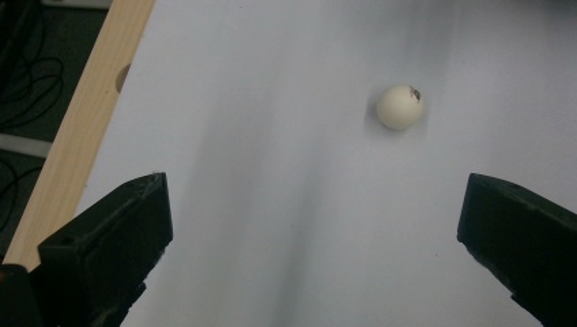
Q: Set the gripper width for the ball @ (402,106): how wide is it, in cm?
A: 4.1 centimeters
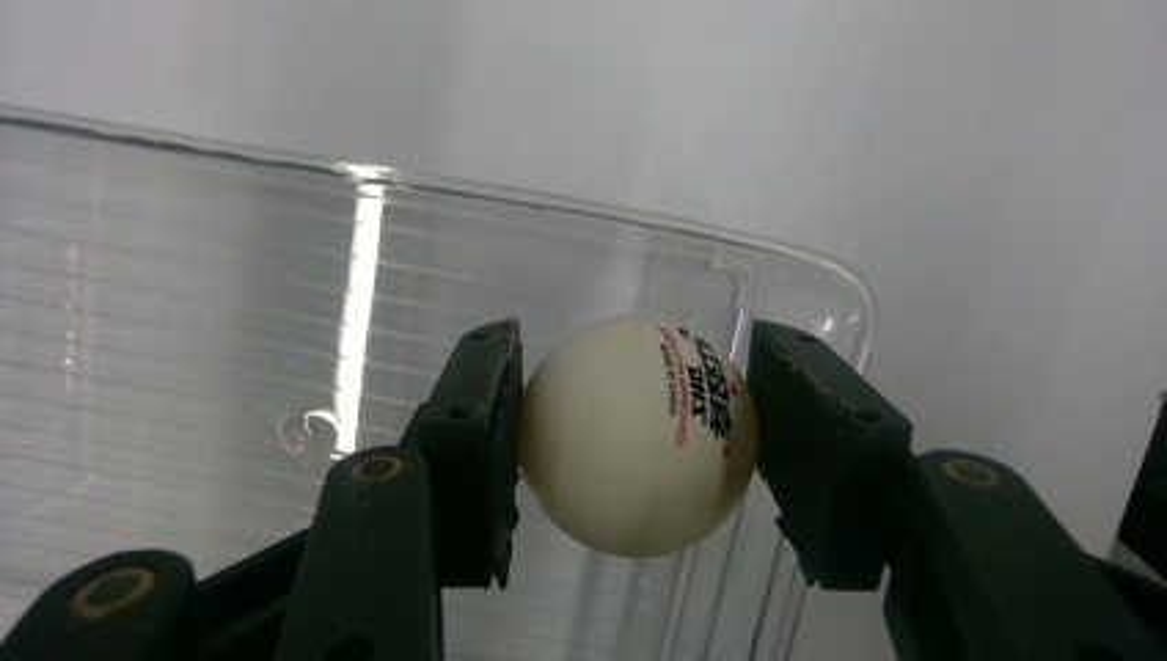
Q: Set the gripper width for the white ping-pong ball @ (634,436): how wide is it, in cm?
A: 3.3 centimeters
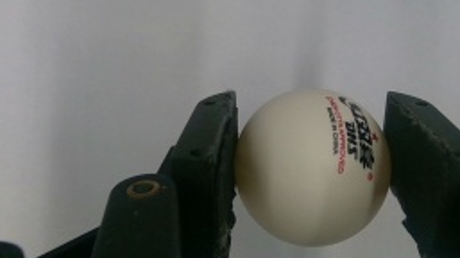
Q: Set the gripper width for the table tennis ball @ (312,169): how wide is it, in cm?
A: 3.3 centimeters
